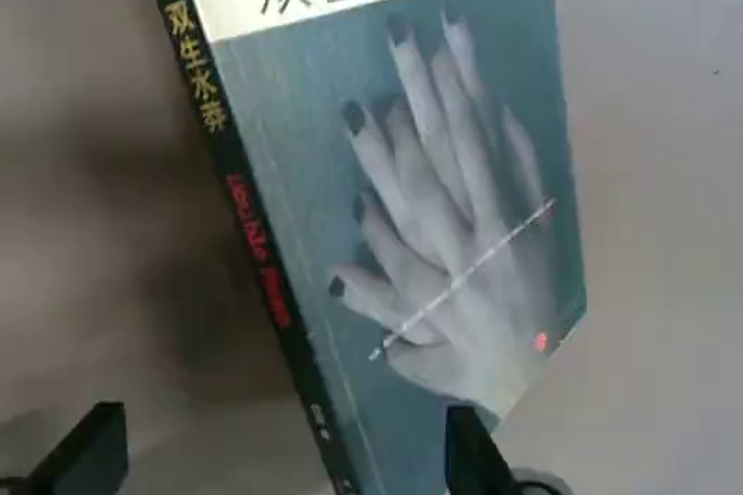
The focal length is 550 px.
- Could you work out how far sideways the hand must move to line up with the book at [361, 34]? Give it in centimetres. Leave out the unit. Count left as positive.
= -2.0
- How far vertically does the book at [361, 34] sit from the gripper's forward line, in the gripper's own frame? Give it in centimetres. Leave out the unit. Count up as positive.
= 10.7
- how far forward along the tool axis is the book at [361, 34] relative to the finger tips
Give it in centimetres. Leave out the unit.
= 1.0
